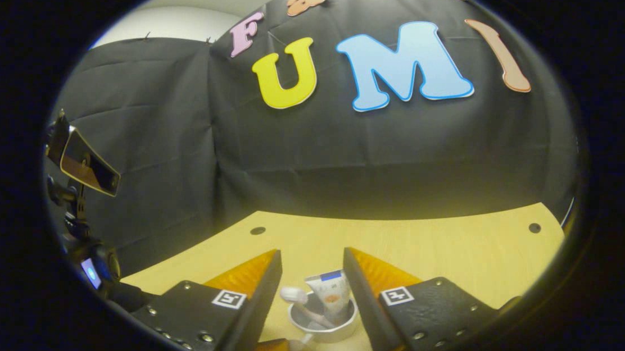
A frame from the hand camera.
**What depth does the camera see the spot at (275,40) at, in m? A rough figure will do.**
Somewhere near 0.57 m.

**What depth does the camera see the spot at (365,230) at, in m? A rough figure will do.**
Somewhere near 0.49 m.

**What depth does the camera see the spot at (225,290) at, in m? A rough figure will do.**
Somewhere near 0.08 m.

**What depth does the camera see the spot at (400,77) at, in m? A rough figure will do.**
Somewhere near 0.39 m.

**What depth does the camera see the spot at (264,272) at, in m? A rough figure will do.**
Somewhere near 0.11 m.

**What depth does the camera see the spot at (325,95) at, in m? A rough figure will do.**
Somewhere near 0.55 m.

